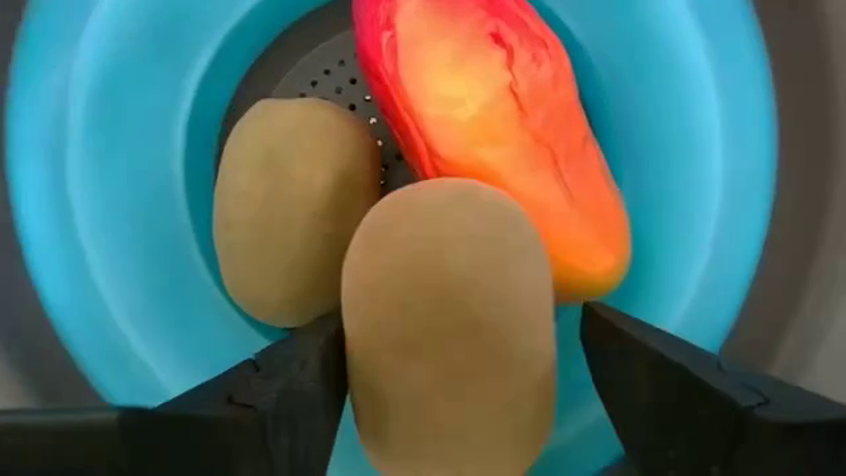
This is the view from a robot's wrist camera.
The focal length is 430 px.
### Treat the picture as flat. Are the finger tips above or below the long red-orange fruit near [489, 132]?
The finger tips appear below the long red-orange fruit near [489, 132] in the picture.

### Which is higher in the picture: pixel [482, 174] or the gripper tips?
In the picture, pixel [482, 174] appears higher than the gripper tips.

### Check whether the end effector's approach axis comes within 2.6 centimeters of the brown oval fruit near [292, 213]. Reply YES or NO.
NO

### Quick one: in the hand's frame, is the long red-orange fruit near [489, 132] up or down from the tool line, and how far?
Go 4.5 centimeters up.

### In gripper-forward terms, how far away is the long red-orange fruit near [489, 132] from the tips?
Approx. 1.0 centimeters.

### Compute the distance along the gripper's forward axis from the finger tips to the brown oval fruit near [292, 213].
Estimated 1.5 centimeters.

